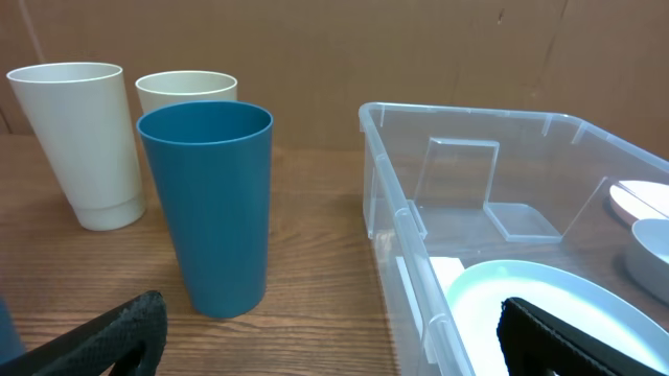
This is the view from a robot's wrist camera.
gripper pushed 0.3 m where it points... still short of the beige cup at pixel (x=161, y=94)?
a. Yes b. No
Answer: b
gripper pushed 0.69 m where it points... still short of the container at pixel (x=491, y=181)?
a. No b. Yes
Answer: a
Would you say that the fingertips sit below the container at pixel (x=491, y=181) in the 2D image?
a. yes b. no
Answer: a
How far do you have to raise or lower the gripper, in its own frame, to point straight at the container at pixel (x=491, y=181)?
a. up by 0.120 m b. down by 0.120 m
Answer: b
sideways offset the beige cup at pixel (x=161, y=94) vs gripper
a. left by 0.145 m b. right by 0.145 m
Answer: a
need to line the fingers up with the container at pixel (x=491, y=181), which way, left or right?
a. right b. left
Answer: a
